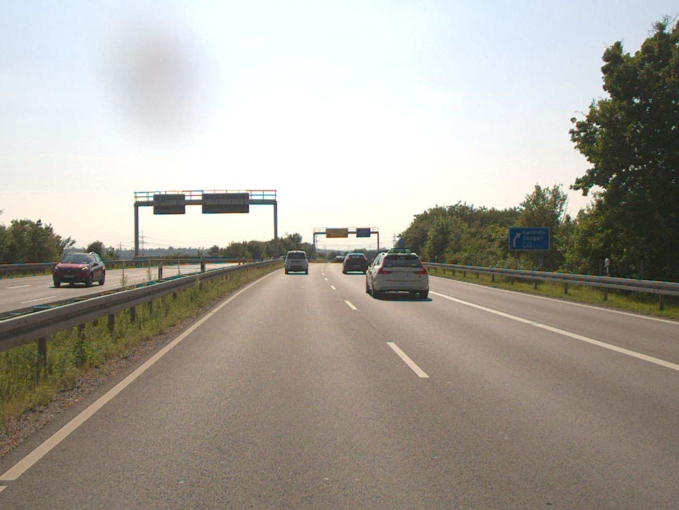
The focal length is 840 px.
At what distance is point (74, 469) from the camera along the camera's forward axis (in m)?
5.83

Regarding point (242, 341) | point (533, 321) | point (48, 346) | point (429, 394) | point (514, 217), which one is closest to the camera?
point (429, 394)

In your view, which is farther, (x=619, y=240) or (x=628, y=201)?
(x=619, y=240)

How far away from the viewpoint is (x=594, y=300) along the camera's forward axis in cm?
2727

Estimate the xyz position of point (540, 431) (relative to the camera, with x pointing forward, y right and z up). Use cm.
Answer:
(727, 171, -143)

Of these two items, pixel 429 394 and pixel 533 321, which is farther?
pixel 533 321

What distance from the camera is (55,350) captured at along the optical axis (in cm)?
1117

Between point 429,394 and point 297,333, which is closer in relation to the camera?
point 429,394

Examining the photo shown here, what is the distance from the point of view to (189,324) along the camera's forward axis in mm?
17270

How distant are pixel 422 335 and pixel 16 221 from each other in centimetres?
5574

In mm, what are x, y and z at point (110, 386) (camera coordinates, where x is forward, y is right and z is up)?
(9319, -2544, -1393)

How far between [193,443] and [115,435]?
0.70 metres

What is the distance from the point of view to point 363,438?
22.9ft

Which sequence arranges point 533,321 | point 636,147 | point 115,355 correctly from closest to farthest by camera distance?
point 115,355, point 533,321, point 636,147

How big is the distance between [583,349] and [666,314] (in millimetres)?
9598

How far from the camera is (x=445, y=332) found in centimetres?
1595

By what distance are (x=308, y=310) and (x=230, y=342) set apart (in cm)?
709

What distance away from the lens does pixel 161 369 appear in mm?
10632

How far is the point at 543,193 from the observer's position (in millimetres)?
46942

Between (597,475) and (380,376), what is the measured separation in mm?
4728

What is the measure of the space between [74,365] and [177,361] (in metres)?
1.63

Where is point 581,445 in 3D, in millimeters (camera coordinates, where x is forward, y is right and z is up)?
(6769, 1911, -1436)

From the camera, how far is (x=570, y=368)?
11.3 meters
